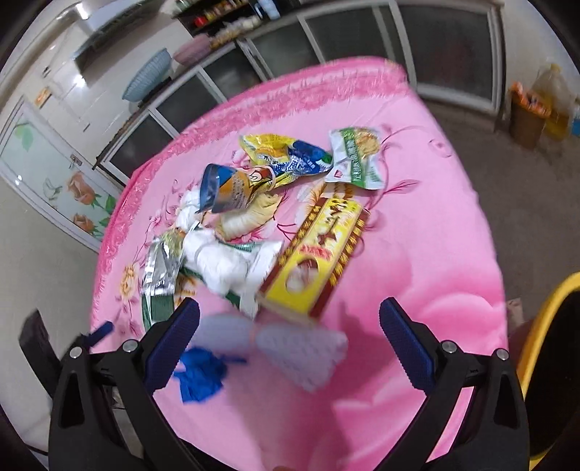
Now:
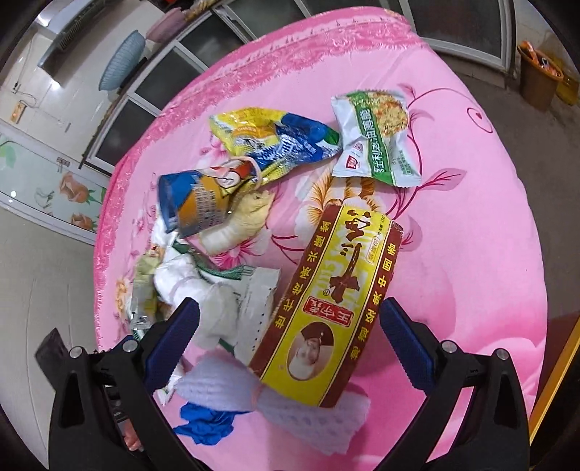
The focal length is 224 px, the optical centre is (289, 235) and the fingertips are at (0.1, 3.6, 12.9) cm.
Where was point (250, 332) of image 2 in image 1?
[254, 285]
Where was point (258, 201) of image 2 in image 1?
[270, 199]
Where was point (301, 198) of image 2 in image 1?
[301, 199]
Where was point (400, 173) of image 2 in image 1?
[371, 181]
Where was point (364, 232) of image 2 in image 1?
[342, 211]
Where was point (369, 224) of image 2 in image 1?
[346, 207]
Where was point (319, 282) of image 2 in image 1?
[310, 237]
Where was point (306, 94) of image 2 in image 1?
[312, 129]
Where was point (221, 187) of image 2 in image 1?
[249, 180]
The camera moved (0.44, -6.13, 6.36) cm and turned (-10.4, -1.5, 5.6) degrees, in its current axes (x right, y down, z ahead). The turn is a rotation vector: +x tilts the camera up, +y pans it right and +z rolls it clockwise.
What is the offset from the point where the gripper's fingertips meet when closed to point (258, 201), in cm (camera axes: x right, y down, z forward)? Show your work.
Same point in image 1: (270, 199)
Lens distortion: small
Corrected for the turn = (270, 199) rotated by (10.4, 1.5, -5.6) degrees = (270, 158)
Disparity in y = 158 - 201 = -43 px
Pixels from centre = 158 - 235 = -77 px
Depth = (focal length · move down - pixels from centre · move ahead) / disparity = (224 · (-6.13) - (-77) · 6.36) / (-43) = (-1373.12 - (-489.72)) / (-43) = -883.4 / (-43) = 20.5 cm
Right of the camera ≈ -3.0 cm
Down from the camera ≈ -3.2 cm
Offset = (right, down, depth) - fingertips = (-3.0, -3.2, 20.5) - (0.1, 3.6, 12.9) = (-3.1, -6.8, 7.6) cm
If I closed now, would that point be between the fingertips? no
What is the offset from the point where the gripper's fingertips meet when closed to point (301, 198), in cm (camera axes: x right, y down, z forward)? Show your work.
Same point in image 1: (301, 199)
Lens distortion: small
Corrected for the turn = (301, 199) rotated by (10.4, 1.5, -5.6) degrees = (302, 154)
Disparity in y = 154 - 198 = -44 px
Pixels from centre = 154 - 235 = -81 px
Depth = (focal length · move down - pixels from centre · move ahead) / disparity = (224 · (-6.13) - (-81) · 6.36) / (-44) = (-1373.12 - (-515.16)) / (-44) = -857.96 / (-44) = 19.5 cm
Right of the camera = (x - centre x) · depth / focal length = (301 - 289) · 19.5 / 224 = 1.0 cm
Down from the camera = (y - centre y) · depth / focal length = (198 - 235) · 19.5 / 224 = -3.2 cm
Offset = (right, down, depth) - fingertips = (1.0, -3.2, 19.5) - (0.1, 3.6, 12.9) = (0.9, -6.8, 6.6) cm
If I closed now, would that point be between the fingertips? no
